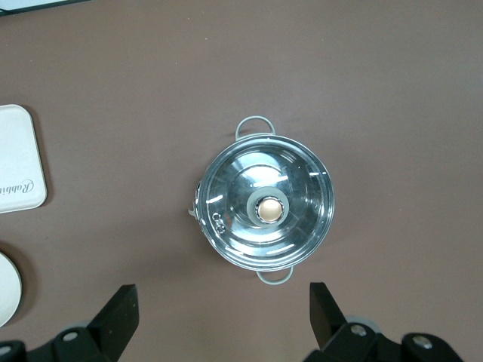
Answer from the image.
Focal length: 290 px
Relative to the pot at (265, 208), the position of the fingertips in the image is lower.
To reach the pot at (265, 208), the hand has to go right.
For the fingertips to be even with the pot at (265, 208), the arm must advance 291 mm.
